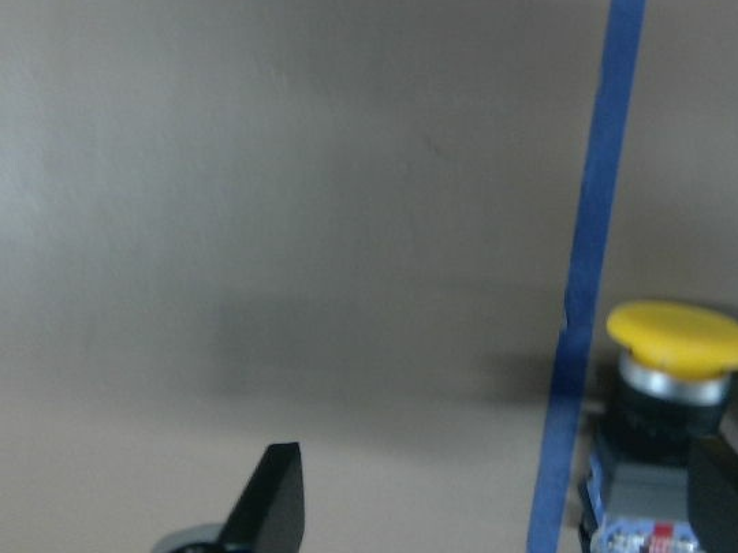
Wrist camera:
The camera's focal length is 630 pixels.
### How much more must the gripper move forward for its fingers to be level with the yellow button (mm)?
Around 22 mm.

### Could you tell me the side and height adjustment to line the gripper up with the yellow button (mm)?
Right: 58 mm, up: 23 mm.

